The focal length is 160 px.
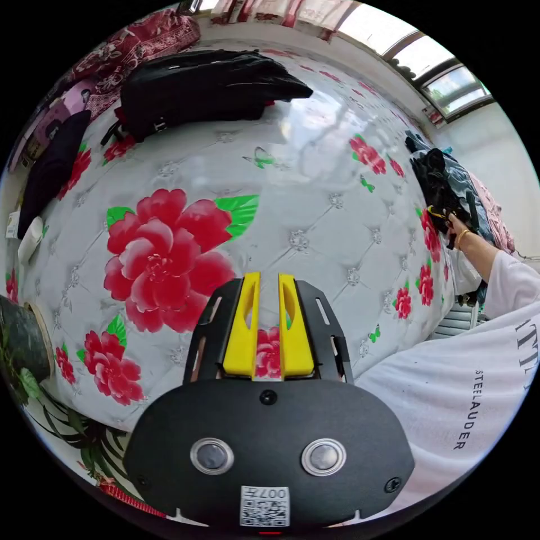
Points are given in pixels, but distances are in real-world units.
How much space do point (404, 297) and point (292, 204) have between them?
338mm

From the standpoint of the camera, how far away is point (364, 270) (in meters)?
0.263

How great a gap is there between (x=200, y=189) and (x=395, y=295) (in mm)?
425

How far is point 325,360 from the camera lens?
0.063 meters

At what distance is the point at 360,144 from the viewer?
0.317m

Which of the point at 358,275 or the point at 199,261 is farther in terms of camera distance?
the point at 358,275

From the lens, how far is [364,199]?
0.929 ft

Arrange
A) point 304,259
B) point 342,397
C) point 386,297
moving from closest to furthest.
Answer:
point 342,397 < point 304,259 < point 386,297

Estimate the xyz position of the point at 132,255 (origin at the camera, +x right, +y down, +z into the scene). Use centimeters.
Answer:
(-19.0, -2.6, 16.6)

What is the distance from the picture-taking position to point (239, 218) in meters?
0.210

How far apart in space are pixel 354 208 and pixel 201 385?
33.8cm

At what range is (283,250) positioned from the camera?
8.78 inches

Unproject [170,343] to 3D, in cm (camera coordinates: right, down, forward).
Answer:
(-13.4, 9.3, 17.4)

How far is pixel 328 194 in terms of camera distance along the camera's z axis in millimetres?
256

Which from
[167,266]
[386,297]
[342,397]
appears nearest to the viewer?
[342,397]

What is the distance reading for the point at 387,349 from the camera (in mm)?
268

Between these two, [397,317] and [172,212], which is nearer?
[172,212]

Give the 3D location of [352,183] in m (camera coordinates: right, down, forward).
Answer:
(0.173, -0.194, 0.279)

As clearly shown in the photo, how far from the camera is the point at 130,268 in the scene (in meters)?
0.165

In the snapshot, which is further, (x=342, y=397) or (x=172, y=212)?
(x=172, y=212)

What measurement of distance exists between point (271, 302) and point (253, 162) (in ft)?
0.738

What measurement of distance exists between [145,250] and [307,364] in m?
0.227

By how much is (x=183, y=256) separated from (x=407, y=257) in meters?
0.478
